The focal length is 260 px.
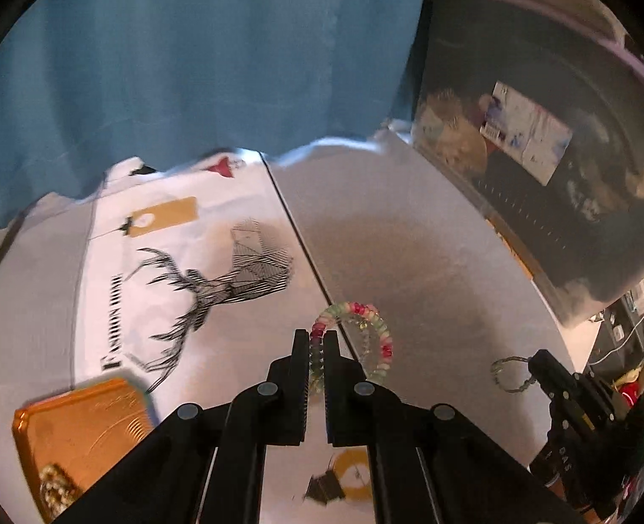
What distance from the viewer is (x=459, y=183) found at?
47.3cm

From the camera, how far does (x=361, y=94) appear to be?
1.363ft

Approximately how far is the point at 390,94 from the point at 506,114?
0.731ft

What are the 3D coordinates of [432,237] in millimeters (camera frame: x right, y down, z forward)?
(167, -38, 366)

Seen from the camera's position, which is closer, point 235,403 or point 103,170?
point 235,403

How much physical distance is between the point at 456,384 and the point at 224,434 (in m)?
0.266

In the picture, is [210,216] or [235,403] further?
[210,216]

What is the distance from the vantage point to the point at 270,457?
0.174m

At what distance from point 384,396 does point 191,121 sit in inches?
16.87

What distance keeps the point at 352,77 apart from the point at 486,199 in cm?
33.9

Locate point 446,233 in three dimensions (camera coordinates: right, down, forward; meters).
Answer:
(0.196, -0.046, 0.375)

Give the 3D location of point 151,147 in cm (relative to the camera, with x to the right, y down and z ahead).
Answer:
(-28.0, -19.2, 33.3)

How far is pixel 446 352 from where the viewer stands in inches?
10.17

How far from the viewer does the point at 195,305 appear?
25.4cm

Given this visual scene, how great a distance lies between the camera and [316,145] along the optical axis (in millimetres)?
494

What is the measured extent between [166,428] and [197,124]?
419mm

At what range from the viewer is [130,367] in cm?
19.7

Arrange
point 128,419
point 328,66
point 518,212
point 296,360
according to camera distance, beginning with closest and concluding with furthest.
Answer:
point 296,360 → point 128,419 → point 328,66 → point 518,212

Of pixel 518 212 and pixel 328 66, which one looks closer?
pixel 328 66

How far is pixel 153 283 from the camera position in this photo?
0.854 ft

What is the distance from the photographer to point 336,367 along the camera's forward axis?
9.4 cm

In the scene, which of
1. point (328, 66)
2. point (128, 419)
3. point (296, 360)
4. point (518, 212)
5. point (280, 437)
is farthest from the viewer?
point (518, 212)

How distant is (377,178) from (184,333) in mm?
390
